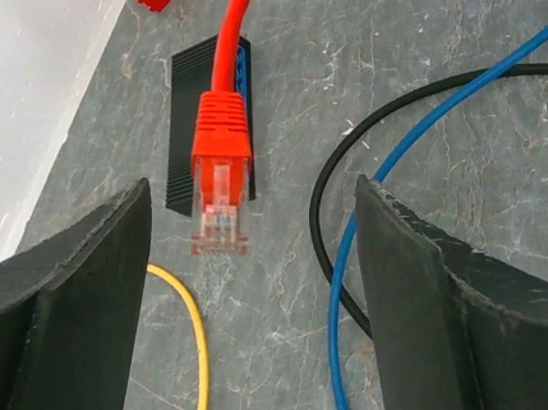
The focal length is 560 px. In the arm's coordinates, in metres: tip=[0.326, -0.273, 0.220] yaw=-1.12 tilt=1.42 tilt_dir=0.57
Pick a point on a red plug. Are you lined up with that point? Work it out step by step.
Red plug: pixel (224, 179)
Going straight down, the gripper lands at: (493, 304)
Gap right in the image: about 0.010 m, ignoring height (the point only appears left of the landing spot because of the viewpoint)
Gap up in the image: about -0.007 m, ignoring height (the point only appears above the landing spot because of the viewpoint)
Image right, in the arm's axes = (cos(yaw), sin(yaw)) = (cos(-1.12), sin(-1.12)) = (0.436, -0.900)
Image up, in the arm's axes = (-sin(yaw), cos(yaw)) = (0.900, 0.436)
Move = gap right * image right + gap up * image up = 0.010 * (0.436, -0.900) + (-0.007) * (0.900, 0.436) = (-0.002, -0.012) m
Goal = tip + move = (0.326, -0.273) + (-0.002, -0.012) = (0.324, -0.285) m
Distance to move = sqrt((-0.002)^2 + (-0.012)^2) = 0.012 m
Lined up (within 0.02 m)? 0.012 < 0.02, so yes
